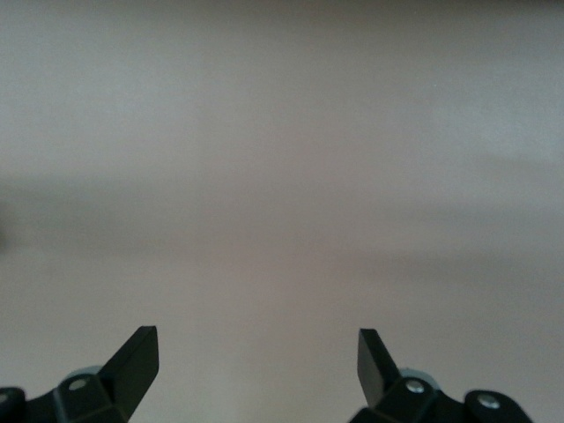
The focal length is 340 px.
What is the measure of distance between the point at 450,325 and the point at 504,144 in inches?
12.22

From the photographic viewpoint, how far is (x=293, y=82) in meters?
0.512

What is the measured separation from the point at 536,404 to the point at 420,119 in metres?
0.551

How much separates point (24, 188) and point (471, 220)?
2.428 ft

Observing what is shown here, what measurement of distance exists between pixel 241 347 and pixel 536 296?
0.511 m

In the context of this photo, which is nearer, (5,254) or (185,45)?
(185,45)

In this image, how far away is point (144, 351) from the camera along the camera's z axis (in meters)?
0.135

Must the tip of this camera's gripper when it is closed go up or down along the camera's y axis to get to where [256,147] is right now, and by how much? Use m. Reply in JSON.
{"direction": "up", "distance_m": 0.162}

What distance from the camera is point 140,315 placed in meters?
0.607

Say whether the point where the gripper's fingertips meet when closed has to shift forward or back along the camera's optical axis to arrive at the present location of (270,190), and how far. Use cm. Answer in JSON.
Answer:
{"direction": "forward", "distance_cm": 38.5}

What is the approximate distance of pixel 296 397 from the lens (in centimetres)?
62.7

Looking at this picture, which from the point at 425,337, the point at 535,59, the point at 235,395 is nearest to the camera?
the point at 535,59

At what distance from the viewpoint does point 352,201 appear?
54.6cm

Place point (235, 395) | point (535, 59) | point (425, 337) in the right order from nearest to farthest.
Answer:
point (535, 59) → point (425, 337) → point (235, 395)

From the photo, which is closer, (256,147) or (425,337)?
(256,147)

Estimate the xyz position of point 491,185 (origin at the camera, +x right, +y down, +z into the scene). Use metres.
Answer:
(0.324, -0.043, 0.530)

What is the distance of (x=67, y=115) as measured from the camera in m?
0.539

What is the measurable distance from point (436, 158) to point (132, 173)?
484mm

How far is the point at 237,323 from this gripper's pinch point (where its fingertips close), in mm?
464

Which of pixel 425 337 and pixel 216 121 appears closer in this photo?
pixel 216 121

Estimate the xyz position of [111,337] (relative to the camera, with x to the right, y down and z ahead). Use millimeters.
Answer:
(-317, 229, 620)

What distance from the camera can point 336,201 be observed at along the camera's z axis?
1.795ft

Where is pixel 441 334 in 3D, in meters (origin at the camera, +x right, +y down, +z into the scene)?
(0.272, 0.211, 0.586)

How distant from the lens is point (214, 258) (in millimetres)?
578

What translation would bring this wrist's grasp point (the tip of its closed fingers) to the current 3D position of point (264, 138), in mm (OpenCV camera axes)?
(-19, -175, 368)

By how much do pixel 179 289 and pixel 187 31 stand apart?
1.364 feet

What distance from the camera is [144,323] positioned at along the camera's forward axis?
61.1 centimetres
